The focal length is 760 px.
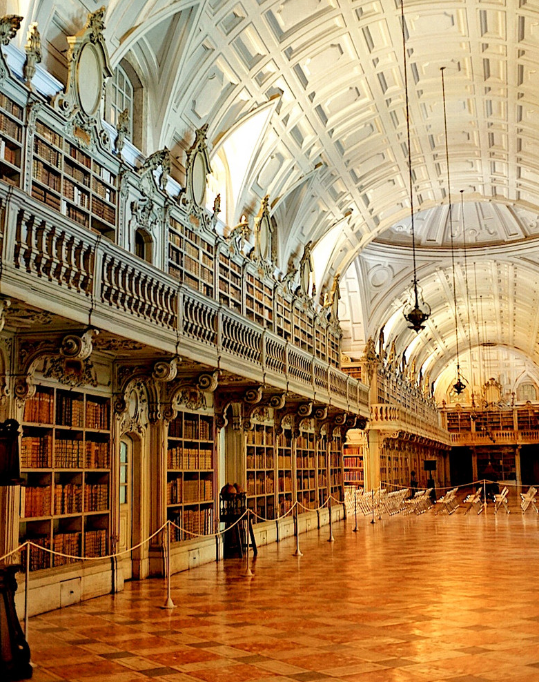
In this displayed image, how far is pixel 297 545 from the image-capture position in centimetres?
1394

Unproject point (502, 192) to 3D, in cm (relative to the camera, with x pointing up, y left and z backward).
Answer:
(474, -741, -2412)

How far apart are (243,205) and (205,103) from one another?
120 inches

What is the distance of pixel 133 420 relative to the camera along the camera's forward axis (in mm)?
11623

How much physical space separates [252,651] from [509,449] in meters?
50.9

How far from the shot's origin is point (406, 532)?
1895cm

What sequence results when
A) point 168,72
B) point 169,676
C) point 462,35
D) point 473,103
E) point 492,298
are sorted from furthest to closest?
point 492,298, point 473,103, point 462,35, point 168,72, point 169,676

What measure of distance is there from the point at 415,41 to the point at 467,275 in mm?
20357

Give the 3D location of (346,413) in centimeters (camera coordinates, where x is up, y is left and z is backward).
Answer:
(-214, -227, -2254)

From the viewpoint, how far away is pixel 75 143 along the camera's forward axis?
33.4 feet

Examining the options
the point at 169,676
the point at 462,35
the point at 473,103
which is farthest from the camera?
the point at 473,103

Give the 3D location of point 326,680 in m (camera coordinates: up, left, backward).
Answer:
(-2.50, -0.42, -5.61)

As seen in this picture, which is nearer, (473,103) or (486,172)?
(473,103)

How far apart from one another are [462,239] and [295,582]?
22.8m

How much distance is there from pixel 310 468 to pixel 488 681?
52.7 feet

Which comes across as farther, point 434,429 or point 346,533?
point 434,429

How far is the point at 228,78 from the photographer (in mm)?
14733

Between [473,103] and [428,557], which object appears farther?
[473,103]

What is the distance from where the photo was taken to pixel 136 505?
11.8 m

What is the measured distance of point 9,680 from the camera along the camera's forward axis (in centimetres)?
581

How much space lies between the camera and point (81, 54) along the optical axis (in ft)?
34.0

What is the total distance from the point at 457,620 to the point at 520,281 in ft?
97.5

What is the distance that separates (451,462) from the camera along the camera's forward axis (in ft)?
193
